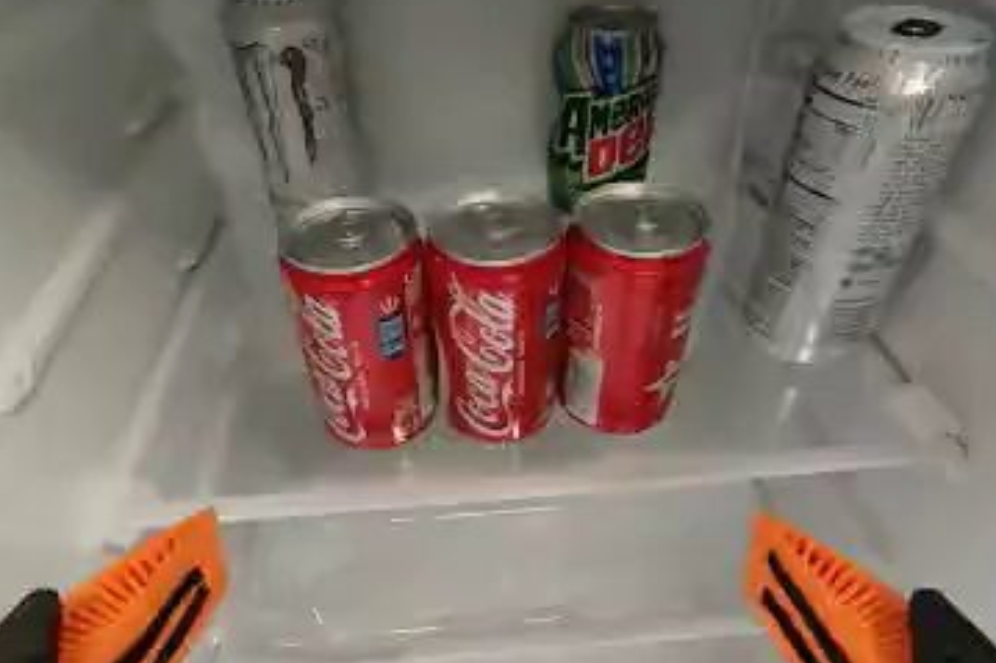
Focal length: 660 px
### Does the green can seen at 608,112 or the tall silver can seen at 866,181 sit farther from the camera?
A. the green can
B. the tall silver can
A.

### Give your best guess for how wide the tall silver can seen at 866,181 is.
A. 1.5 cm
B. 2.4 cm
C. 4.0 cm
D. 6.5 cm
D.

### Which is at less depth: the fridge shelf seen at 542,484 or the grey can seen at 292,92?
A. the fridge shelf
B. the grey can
A.

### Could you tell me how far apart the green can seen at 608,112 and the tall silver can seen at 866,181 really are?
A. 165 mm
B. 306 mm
A.

